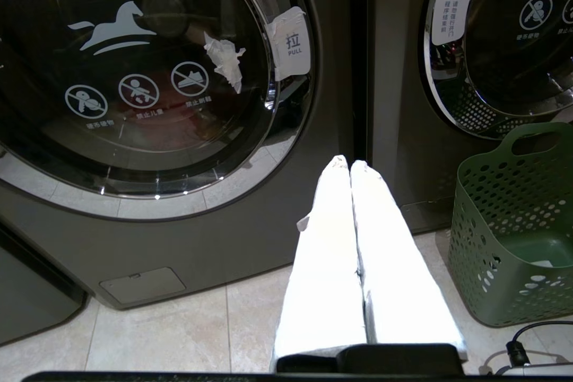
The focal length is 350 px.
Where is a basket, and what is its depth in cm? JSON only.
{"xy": [550, 228], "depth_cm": 87.8}
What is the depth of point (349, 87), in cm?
62.1
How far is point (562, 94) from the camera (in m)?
0.677
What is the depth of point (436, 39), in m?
0.539
